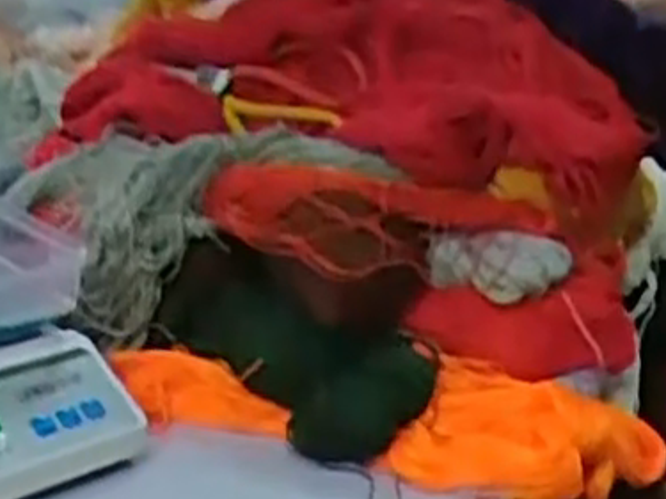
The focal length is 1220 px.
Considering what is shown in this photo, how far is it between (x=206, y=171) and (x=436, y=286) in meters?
0.173

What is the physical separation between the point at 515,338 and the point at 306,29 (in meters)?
0.269

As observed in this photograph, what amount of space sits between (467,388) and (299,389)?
4.14 inches

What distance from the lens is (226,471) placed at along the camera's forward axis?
705 millimetres

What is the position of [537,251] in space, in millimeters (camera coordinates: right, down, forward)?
(135, 1, 799)

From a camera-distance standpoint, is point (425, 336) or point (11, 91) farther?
point (11, 91)

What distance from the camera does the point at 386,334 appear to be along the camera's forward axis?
75.5cm

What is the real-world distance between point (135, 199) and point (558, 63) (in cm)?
29.9

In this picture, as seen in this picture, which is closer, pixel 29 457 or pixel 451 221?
pixel 29 457

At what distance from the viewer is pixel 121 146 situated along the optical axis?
2.840ft

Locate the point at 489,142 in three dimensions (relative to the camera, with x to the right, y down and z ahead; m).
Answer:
(0.105, -0.071, 0.816)

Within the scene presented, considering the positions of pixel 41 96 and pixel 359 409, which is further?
pixel 41 96

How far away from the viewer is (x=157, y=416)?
2.492 ft

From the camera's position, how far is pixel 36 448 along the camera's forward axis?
2.175ft

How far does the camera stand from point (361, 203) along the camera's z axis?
78.2 centimetres

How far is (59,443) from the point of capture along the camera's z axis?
0.672 metres

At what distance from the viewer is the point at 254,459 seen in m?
0.723

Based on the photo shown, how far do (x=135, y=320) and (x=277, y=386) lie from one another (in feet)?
0.358

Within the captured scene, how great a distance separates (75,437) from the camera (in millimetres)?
677

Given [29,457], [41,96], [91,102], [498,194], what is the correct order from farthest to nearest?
[41,96], [91,102], [498,194], [29,457]

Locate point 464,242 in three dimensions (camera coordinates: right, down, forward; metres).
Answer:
(0.087, -0.005, 0.802)

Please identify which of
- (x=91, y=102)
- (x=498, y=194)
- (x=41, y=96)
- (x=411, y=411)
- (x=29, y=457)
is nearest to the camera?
(x=29, y=457)

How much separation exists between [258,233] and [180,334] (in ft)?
0.276
